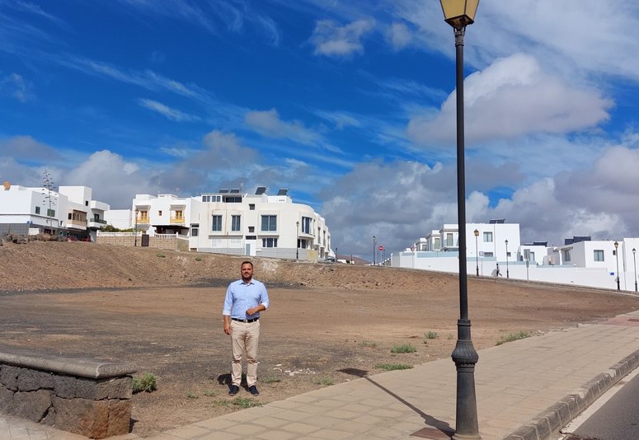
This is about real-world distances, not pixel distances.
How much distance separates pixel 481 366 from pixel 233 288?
219 inches

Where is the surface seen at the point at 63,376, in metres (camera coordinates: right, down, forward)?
(-2.48, 1.52, 5.98)

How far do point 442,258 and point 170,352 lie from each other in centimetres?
7037

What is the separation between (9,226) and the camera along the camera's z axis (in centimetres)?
7762

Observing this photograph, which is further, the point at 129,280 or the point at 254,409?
the point at 129,280

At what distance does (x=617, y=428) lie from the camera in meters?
7.82

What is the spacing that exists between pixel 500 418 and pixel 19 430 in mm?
5219

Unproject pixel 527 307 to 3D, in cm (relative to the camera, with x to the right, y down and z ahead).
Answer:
(1310, 553, 3928)

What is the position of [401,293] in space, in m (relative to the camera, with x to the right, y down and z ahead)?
(6.42, 5.80, 48.82)

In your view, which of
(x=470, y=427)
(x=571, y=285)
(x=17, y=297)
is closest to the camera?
(x=470, y=427)

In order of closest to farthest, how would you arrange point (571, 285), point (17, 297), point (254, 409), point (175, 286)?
point (254, 409)
point (17, 297)
point (175, 286)
point (571, 285)

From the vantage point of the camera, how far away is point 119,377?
5870mm

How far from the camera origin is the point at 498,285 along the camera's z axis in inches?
1989

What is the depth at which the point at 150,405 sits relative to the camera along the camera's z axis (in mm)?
7566

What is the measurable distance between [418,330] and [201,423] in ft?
48.9

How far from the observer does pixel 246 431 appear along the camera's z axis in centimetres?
638

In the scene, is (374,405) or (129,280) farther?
(129,280)

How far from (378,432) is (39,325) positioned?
13.1 metres

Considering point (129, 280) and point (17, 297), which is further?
point (129, 280)

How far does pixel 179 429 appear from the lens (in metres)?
6.34

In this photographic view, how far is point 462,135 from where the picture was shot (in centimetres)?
685

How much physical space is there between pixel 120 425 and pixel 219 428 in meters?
1.03

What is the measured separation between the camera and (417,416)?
7346 millimetres
